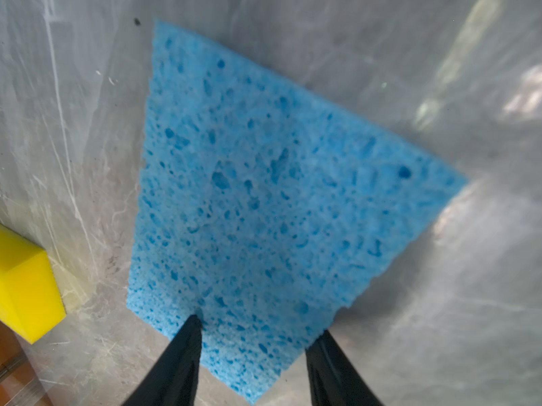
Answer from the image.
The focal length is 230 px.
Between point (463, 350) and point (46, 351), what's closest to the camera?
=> point (463, 350)
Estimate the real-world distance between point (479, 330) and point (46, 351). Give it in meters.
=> 0.400
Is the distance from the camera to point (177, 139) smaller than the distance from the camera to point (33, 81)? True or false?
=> true
